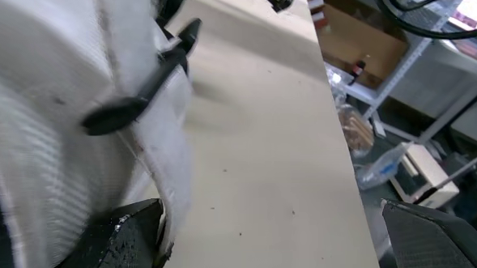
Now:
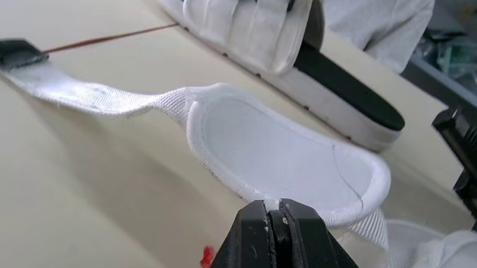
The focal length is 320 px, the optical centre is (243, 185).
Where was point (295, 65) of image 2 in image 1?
out of view
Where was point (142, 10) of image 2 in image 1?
out of view
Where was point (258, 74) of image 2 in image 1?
out of view
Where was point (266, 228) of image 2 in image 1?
on the gripper
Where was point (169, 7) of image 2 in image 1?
out of view
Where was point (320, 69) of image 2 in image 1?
out of view
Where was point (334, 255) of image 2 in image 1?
on the gripper
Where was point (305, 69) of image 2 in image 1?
out of view
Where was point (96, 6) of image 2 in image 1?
out of view
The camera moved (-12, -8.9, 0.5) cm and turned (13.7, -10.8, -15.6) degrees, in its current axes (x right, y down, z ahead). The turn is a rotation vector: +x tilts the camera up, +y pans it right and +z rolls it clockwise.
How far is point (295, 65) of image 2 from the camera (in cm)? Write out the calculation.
Same point in image 1: out of view, so can't triangulate
Estimated depth ~ 25.9 cm
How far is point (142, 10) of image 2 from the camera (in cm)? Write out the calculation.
Same point in image 1: out of view, so can't triangulate
Estimated depth ~ 26.5 cm
